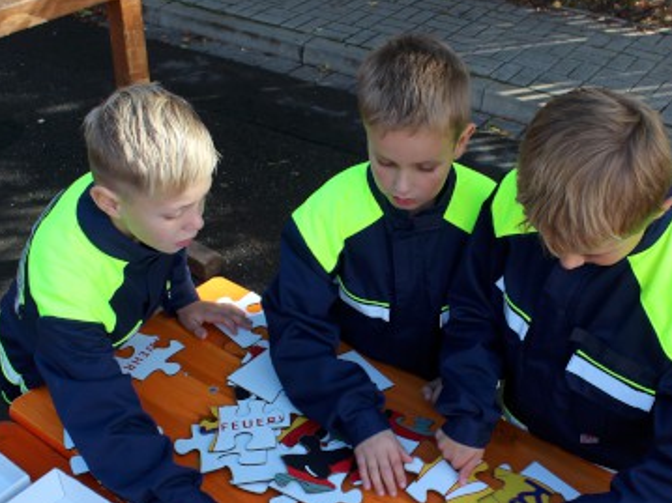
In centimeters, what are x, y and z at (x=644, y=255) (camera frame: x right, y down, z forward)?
(71, 1, 203)

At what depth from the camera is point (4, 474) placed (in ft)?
6.93

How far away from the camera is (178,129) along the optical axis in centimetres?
230

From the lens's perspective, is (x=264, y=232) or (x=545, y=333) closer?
(x=545, y=333)

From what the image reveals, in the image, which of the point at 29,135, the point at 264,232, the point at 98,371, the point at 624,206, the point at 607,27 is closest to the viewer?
the point at 624,206

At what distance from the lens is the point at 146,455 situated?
2.15 meters

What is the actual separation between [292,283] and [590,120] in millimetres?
991

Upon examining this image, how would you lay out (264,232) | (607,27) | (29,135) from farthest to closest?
(607,27) > (29,135) > (264,232)

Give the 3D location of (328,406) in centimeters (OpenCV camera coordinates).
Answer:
(-2, 41, 234)

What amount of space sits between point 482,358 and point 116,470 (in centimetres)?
100

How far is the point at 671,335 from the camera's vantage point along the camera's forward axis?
1.98 m

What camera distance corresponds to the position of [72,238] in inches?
92.4

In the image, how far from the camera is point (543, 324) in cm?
226

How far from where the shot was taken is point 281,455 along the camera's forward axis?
230 cm

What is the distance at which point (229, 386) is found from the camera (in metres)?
2.58

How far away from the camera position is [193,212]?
7.79 feet

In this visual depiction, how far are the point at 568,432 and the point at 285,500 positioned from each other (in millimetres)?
840

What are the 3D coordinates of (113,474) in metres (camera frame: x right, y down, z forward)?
(-0.54, 0.54, 2.15)

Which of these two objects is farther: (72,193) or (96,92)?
(96,92)

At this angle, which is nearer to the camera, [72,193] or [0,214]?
[72,193]

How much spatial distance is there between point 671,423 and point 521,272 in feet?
1.82

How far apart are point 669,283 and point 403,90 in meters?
0.84

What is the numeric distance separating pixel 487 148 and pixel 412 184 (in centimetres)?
384
